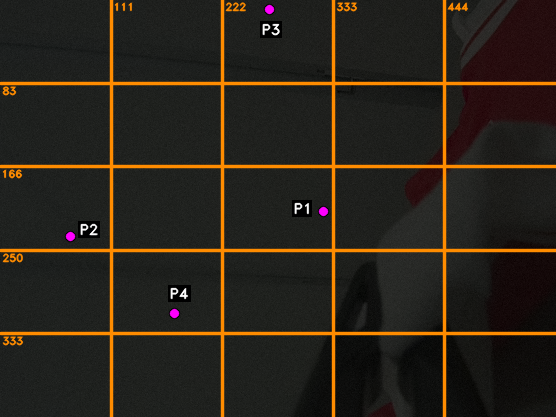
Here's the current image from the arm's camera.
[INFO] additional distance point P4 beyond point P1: 234 mm
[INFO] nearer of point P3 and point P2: point P3
